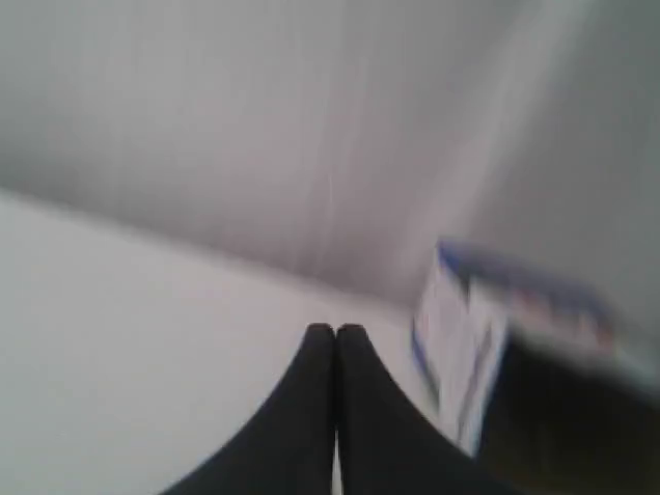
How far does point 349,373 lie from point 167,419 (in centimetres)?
38.5

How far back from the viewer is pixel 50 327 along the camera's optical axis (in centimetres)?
49.1

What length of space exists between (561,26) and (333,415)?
62.6 cm

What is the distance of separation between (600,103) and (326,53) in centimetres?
33.5

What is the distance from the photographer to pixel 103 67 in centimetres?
66.9

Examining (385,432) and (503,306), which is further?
(503,306)

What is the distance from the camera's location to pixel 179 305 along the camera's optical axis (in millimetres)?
623

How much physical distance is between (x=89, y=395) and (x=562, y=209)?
1.918 feet

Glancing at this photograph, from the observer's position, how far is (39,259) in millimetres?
607

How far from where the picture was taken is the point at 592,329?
0.56 metres

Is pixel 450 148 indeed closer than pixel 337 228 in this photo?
Yes

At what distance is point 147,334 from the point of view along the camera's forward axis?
54.0 centimetres

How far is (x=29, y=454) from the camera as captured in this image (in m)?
0.35

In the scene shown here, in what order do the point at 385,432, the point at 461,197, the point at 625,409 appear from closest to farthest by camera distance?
the point at 385,432 → the point at 625,409 → the point at 461,197

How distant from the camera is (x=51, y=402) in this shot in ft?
1.32

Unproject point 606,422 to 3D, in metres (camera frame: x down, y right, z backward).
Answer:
(0.165, 0.262, -0.497)

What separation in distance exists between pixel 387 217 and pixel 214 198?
251 millimetres

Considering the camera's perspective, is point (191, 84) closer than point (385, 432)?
No

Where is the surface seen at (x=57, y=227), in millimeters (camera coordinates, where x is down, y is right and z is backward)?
(-28, -377, -711)

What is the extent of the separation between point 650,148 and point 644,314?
0.24 meters

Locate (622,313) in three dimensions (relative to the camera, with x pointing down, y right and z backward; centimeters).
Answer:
(9.2, 40.6, -72.3)

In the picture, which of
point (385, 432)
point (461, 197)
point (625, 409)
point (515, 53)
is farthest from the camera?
point (461, 197)

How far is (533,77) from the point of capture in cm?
60.7
